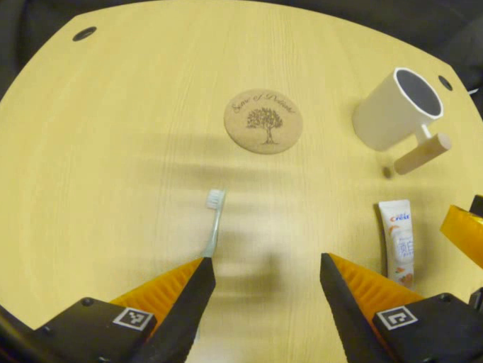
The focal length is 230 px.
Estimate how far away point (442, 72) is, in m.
0.464
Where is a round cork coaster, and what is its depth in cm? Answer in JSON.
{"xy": [263, 120], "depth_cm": 26.6}
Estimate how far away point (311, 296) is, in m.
0.208
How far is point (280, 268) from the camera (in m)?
0.214
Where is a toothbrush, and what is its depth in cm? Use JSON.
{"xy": [216, 194], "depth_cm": 22.5}
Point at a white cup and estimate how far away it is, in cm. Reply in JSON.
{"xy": [396, 114], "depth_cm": 21.8}
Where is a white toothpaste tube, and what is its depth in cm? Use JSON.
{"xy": [396, 208], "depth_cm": 24.6}
